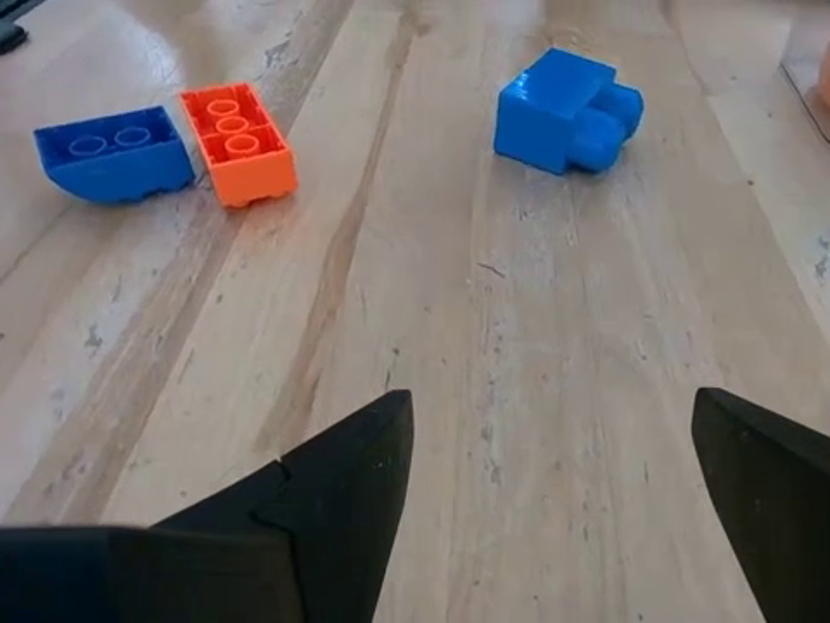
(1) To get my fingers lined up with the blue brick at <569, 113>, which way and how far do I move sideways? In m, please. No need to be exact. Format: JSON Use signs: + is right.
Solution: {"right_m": 0.02}
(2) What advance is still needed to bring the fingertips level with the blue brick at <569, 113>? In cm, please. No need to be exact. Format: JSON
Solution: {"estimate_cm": 17}
